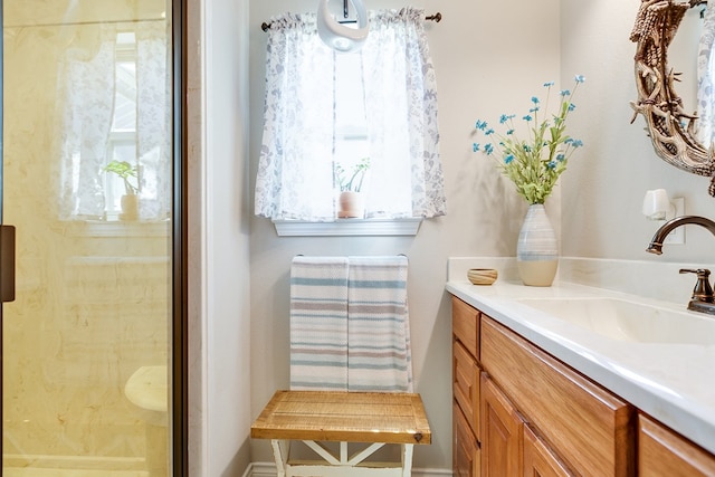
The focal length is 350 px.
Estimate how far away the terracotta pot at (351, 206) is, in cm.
155.7
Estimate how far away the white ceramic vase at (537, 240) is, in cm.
142.2
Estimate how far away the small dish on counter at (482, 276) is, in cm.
143.9
